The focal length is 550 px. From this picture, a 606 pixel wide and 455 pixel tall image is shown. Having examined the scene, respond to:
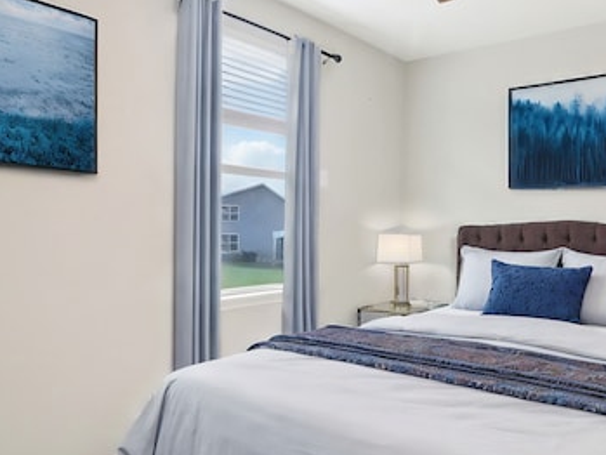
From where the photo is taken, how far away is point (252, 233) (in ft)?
13.0

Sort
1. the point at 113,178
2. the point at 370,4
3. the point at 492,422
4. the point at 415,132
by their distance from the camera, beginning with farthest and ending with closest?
the point at 415,132 > the point at 370,4 > the point at 113,178 > the point at 492,422

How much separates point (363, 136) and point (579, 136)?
5.47 ft

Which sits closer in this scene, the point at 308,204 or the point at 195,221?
the point at 195,221

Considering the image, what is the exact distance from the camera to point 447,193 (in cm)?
457

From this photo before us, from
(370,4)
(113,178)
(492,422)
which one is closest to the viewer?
(492,422)

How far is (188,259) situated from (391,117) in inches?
94.6

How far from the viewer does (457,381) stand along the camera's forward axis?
1967mm

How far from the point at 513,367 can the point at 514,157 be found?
8.02 ft

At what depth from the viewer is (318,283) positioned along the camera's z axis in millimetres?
4068

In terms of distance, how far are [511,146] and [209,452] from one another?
3203mm

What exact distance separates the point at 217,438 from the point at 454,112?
3.44 metres

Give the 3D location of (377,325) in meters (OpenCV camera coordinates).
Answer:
(0.44, 0.56, 3.15)

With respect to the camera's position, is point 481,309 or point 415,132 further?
point 415,132

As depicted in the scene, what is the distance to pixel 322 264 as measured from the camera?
4163mm

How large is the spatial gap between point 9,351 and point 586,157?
3.65m

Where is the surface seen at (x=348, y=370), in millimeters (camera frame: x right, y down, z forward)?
(189, 576, 2217)

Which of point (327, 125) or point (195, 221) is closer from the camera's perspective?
point (195, 221)

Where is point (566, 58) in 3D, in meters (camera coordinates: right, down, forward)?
(1.96, -1.26, 3.86)

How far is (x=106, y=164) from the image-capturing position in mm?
3009

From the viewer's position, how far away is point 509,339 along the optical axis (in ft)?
8.47

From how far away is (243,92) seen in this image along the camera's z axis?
3778mm

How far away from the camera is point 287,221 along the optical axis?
3883 mm
